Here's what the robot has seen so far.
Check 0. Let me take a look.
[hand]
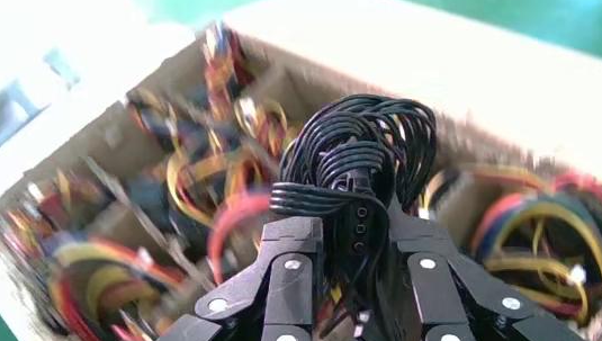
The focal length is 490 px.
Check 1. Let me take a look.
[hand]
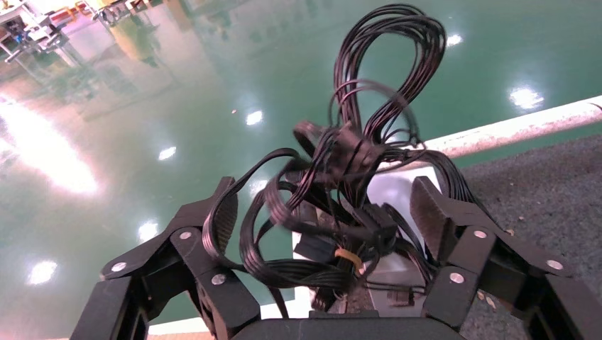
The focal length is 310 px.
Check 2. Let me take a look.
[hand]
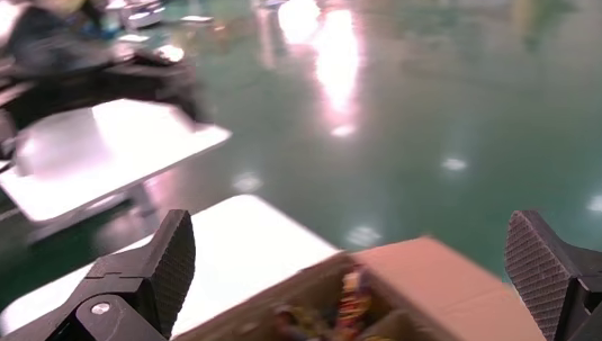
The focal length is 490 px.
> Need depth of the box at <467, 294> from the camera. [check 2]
0.502 m
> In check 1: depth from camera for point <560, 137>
0.368 m
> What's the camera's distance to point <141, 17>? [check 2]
5.294 m
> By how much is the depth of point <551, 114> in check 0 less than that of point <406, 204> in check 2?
1.824 m
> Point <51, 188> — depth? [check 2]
1.237 m
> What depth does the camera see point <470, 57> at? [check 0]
0.348 m
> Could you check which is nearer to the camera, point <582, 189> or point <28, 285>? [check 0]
point <582, 189>
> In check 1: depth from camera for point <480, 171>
0.372 m
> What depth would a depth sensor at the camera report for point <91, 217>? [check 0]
0.360 m
